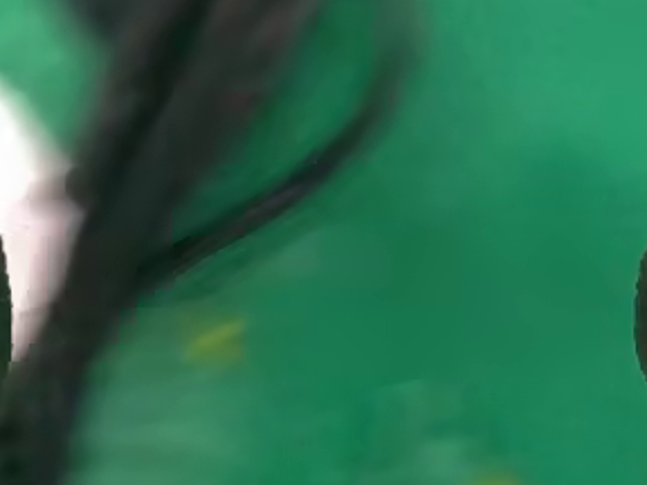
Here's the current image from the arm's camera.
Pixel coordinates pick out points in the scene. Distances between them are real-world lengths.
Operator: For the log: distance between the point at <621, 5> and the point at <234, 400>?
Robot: 12cm.
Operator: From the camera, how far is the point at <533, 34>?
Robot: 21cm.
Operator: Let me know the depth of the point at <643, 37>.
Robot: 21cm.
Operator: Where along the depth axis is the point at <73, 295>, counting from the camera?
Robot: 21cm.
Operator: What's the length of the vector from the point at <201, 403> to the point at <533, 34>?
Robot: 11cm.
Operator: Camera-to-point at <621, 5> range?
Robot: 21cm.
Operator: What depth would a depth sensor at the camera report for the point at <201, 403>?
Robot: 22cm.
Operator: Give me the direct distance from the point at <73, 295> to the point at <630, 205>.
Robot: 12cm.
